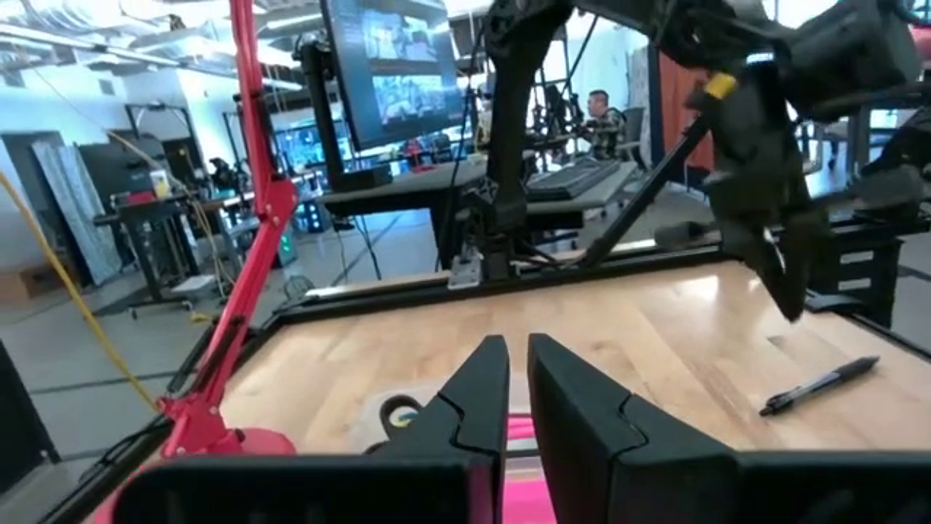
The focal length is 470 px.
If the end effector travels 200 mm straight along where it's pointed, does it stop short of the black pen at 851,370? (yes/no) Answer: Yes
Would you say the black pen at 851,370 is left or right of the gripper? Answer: right
